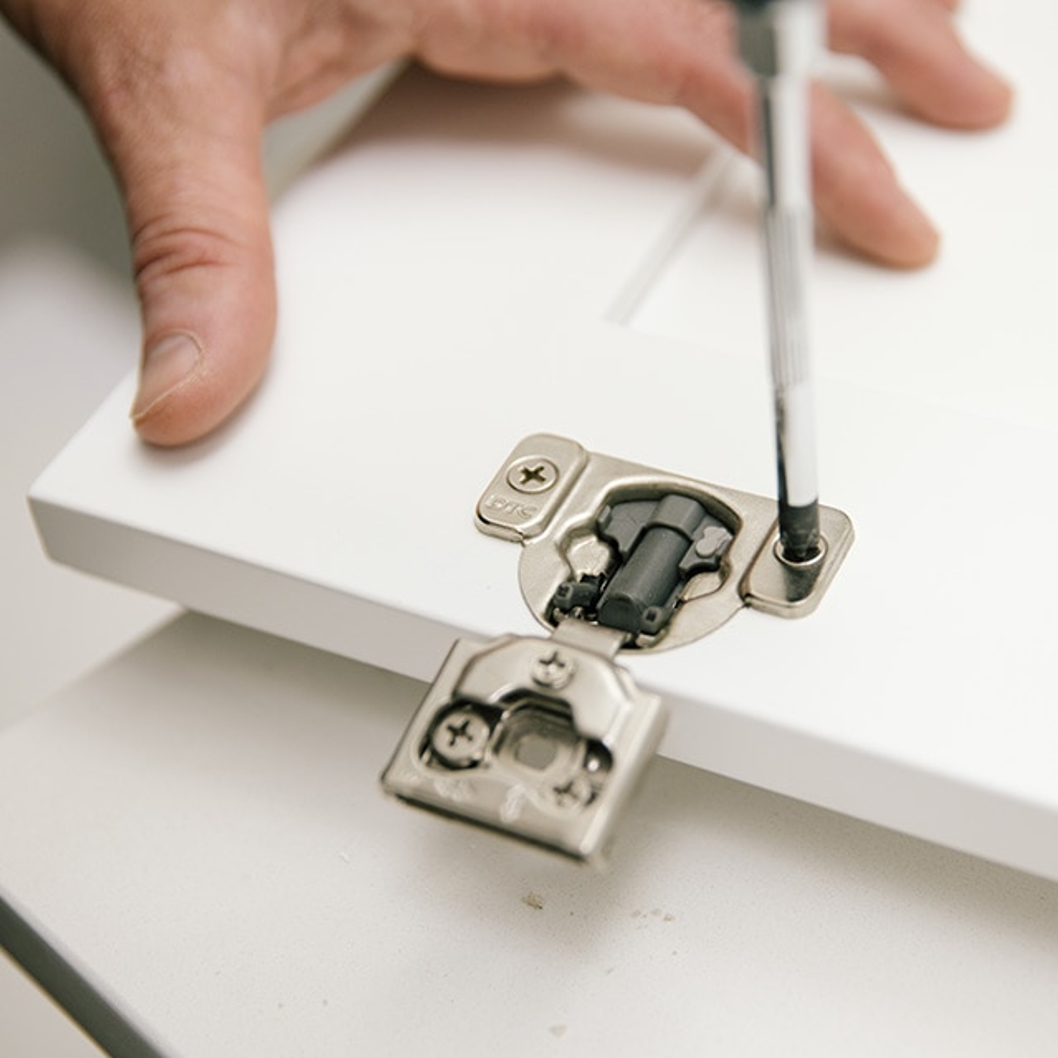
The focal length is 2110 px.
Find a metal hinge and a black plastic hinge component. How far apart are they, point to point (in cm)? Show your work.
Metal hinge: at (594, 607), depth ≈ 31.8 cm
Black plastic hinge component: at (645, 562), depth ≈ 31.8 cm
Gap across the image ≈ 1.0 cm
Depth gap = 31.8 - 31.8 = 0.0 cm
Distance = sqrt(gap across the image^2 + depth gap^2) = sqrt(1.0^2 + 0.0^2) = 1.0 cm
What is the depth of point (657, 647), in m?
0.311
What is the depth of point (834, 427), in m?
0.338
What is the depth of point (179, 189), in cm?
38.1
